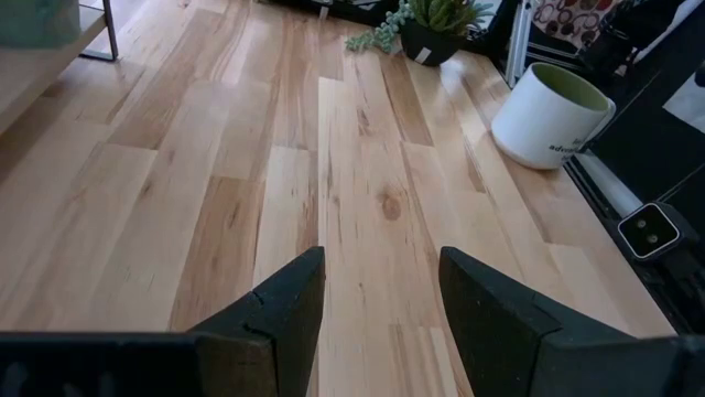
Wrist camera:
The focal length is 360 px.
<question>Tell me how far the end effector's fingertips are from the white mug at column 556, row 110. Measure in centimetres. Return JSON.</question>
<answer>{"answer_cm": 34.7}</answer>
